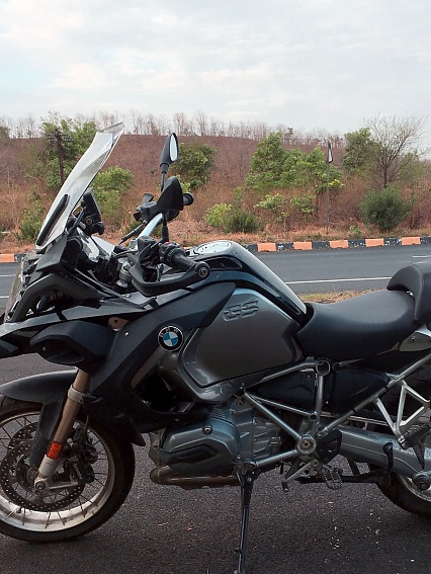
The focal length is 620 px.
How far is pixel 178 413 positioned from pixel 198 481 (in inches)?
12.3

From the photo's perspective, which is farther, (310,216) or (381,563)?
(310,216)

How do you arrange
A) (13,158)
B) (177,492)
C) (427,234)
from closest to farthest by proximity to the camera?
(177,492) < (427,234) < (13,158)

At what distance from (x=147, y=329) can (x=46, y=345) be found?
0.40m

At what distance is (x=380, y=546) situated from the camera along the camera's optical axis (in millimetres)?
2727

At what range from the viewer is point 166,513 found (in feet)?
10.0

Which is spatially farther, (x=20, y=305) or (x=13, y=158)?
(x=13, y=158)

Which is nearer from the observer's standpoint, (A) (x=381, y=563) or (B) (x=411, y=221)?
(A) (x=381, y=563)

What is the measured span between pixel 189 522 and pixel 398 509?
1035 millimetres

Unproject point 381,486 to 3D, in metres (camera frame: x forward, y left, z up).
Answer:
(2.86, -0.78, -0.93)

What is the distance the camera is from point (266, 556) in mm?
2678

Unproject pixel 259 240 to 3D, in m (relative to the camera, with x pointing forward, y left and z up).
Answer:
(20.11, -1.44, 1.51)

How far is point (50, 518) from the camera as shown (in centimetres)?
285

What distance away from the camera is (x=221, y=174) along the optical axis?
130ft

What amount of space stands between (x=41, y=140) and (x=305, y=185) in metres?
21.0

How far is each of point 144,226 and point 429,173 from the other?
26954mm

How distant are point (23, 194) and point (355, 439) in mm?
32263

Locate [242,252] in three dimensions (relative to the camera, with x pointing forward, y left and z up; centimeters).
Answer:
(252, -11, 14)

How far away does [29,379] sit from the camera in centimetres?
271

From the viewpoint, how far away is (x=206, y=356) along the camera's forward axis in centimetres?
245

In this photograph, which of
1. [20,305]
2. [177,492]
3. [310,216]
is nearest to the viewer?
[20,305]

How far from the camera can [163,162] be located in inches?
101

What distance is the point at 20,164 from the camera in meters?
41.3
